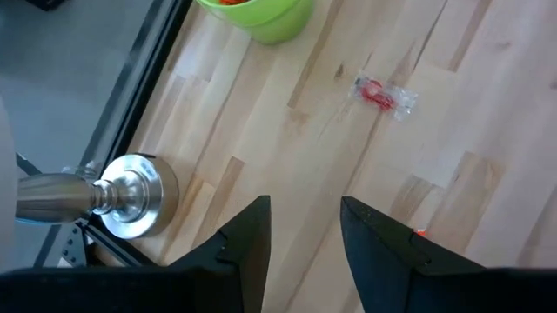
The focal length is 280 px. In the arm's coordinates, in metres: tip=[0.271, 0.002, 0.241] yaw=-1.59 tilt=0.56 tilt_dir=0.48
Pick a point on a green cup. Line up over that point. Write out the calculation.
Green cup: pixel (262, 13)
Going straight down, the gripper lands at: (349, 201)
Gap right in the image ≈ -0.080 m
Gap up in the image ≈ 0.204 m
Image right, in the arm's axes = (cos(yaw), sin(yaw)) = (cos(-1.59), sin(-1.59)) = (-0.019, -1.000)
Image up, in the arm's axes = (-sin(yaw), cos(yaw)) = (1.000, -0.019)
Move = gap right × image right + gap up × image up = -0.080 × (-0.019, -1.000) + 0.204 × (1.000, -0.019) = (0.206, 0.076) m
New position = tip + move = (0.271, 0.002) + (0.206, 0.076) = (0.477, 0.078) m
Distance to move = √(0.206² + 0.076²) = 0.220 m
Lined up already (within 0.02 m)? 0.220 ≥ 0.02, so no
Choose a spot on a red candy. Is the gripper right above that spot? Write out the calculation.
Red candy: pixel (382, 94)
Going straight down, the gripper lands at: (349, 201)
Gap right in the image ≈ 0.044 m
Gap up in the image ≈ 0.131 m
Image right, in the arm's axes = (cos(yaw), sin(yaw)) = (cos(-1.59), sin(-1.59)) = (-0.019, -1.000)
Image up, in the arm's axes = (-sin(yaw), cos(yaw)) = (1.000, -0.019)
Move = gap right × image right + gap up × image up = 0.044 × (-0.019, -1.000) + 0.131 × (1.000, -0.019) = (0.130, -0.046) m
New position = tip + move = (0.271, 0.002) + (0.130, -0.046) = (0.401, -0.044) m
Distance to move = √(0.130² + (-0.046)²) = 0.138 m
Lined up (within 0.02 m)? 0.138 ≥ 0.02, so no
